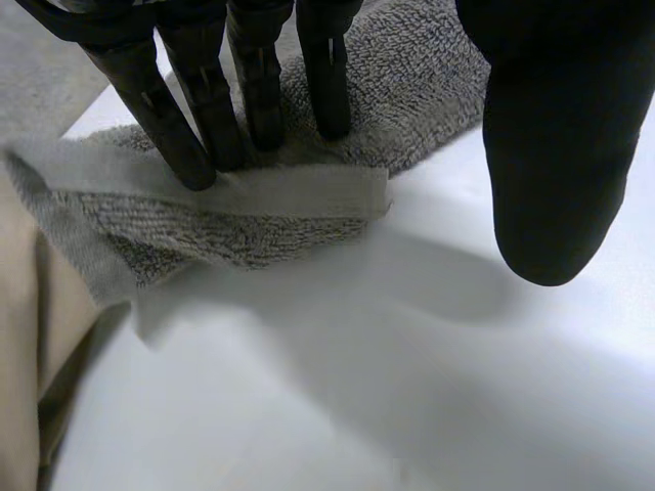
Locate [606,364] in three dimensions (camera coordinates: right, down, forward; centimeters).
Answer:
(7.4, 3.1, 10.6)

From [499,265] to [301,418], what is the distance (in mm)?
85

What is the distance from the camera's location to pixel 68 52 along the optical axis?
51.4 cm

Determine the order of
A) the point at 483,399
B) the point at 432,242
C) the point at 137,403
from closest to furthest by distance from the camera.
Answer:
the point at 483,399 < the point at 432,242 < the point at 137,403

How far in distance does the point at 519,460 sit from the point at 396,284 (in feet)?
0.21

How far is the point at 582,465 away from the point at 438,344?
0.05m

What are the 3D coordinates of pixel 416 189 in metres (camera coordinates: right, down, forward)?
(0.034, -0.023, 0.156)

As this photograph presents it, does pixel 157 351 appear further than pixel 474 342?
Yes

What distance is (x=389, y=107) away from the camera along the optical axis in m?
0.15

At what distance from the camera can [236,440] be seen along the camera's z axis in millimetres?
149

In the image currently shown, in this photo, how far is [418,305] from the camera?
13.7 centimetres

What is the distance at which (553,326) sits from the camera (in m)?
0.12

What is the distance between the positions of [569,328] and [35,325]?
0.21m

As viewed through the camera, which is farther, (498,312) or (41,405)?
(41,405)

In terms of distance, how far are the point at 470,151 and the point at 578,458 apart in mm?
104

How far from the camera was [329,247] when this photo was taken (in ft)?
0.54

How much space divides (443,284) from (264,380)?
0.253 ft

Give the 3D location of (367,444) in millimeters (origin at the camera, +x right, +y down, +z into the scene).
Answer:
(12, 61, 126)

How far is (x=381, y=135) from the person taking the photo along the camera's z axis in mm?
155

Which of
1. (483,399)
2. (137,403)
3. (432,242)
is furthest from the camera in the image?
(137,403)

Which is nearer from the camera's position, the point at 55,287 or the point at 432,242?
the point at 432,242

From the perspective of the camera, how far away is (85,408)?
199 millimetres

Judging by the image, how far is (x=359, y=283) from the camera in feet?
0.50
